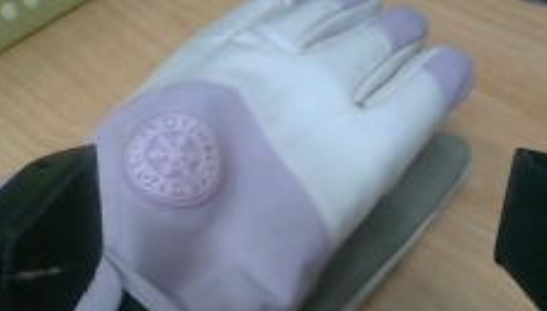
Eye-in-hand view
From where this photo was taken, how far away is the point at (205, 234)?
Roughly 14.3 cm
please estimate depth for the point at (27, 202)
Roughly 7.2 cm
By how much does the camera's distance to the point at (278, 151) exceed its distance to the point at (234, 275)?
Roughly 2.3 cm
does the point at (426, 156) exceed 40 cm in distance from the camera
No
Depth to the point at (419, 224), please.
Roughly 20.4 cm
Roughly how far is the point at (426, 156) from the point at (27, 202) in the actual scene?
Roughly 17.7 cm
